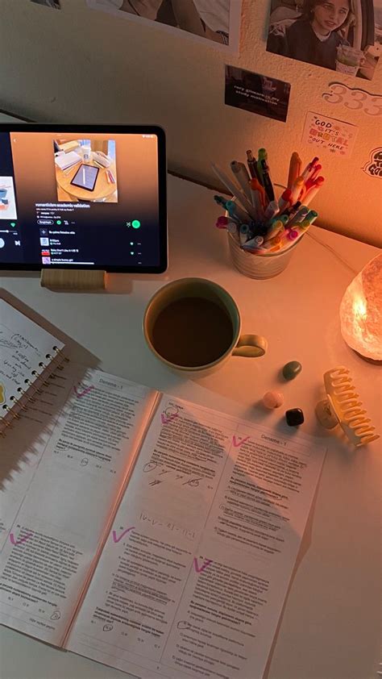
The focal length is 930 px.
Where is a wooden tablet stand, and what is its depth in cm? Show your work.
Location: (72, 279)
Edge pixels: (40, 278), (105, 280)
Size in pixels = sqrt((105 - 40)**2 + (280 - 278)**2) = 65 px
Actual size ~ 7.1 cm
Depth = focal length * actual size / size in pixels = 930 * 7.1 / 65 = 101.6 cm
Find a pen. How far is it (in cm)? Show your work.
Location: (234, 190)
Edge pixels: (212, 163), (255, 218)
Size in pixels = sqrt((255 - 212)**2 + (218 - 163)**2) = 70 px
Actual size ~ 7.2 cm
Depth = focal length * actual size / size in pixels = 930 * 7.2 / 70 = 95.7 cm
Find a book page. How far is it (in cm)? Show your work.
Location: (200, 547)
Edge pixels: (142, 676), (255, 424)
Size in pixels = sqrt((255 - 142)**2 + (676 - 424)**2) = 276 px
Actual size ~ 27.6 cm
Depth = focal length * actual size / size in pixels = 930 * 27.6 / 276 = 93.0 cm
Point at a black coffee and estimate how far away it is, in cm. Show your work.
Location: (193, 331)
Edge pixels: (152, 336), (231, 327)
Size in pixels = sqrt((231 - 152)**2 + (336 - 327)**2) = 80 px
Actual size ~ 8.4 cm
Depth = focal length * actual size / size in pixels = 930 * 8.4 / 80 = 97.7 cm
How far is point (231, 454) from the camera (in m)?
0.959
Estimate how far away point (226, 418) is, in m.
0.975
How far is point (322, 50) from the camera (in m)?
0.860
